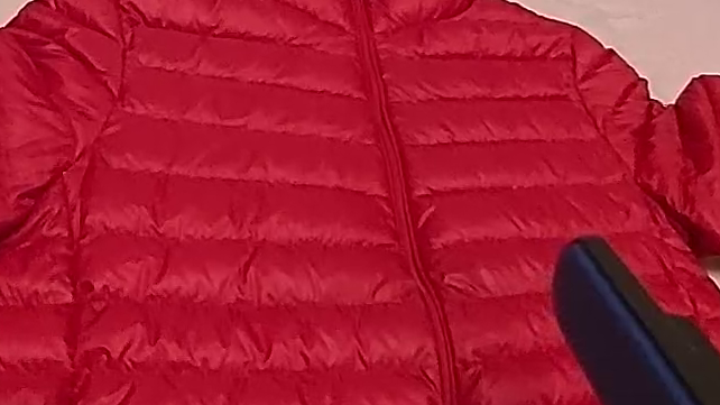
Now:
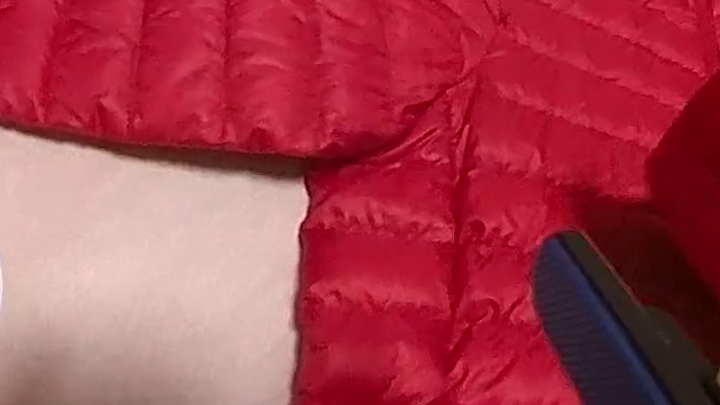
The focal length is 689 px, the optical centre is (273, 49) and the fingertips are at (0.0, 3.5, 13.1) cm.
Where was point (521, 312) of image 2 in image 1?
[137, 353]
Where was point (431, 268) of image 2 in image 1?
[52, 327]
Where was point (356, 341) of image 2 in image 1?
out of view
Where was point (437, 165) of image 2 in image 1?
[58, 238]
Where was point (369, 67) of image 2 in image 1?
out of view
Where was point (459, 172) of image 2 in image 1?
[76, 241]
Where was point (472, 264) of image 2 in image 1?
[86, 318]
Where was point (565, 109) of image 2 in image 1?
[184, 165]
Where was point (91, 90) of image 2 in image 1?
out of view
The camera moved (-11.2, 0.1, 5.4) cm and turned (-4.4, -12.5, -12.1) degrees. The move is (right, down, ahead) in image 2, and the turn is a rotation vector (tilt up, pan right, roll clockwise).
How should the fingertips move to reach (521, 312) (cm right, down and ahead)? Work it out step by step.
Same point in image 1: (137, 353)
Lens distortion: too large to triangulate
Estimated depth ≈ 22.6 cm
Right of the camera ≈ 9.0 cm
Down from the camera ≈ 9.5 cm
From the fingertips = (right, down, depth) - fingertips = (9.0, 9.5, 22.6) - (0.0, 3.5, 13.1) = (9.0, 6.0, 9.5) cm
Would the fingertips close on that exact spot? no
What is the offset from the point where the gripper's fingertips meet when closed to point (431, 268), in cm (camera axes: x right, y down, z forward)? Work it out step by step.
Same point in image 1: (52, 327)
Lens distortion: too large to triangulate
Estimated depth ≈ 23.7 cm
Right of the camera ≈ 5.7 cm
Down from the camera ≈ 8.0 cm
From the fingertips = (right, down, depth) - fingertips = (5.7, 8.0, 23.7) - (0.0, 3.5, 13.1) = (5.7, 4.5, 10.6) cm
Would the fingertips close on that exact spot? no
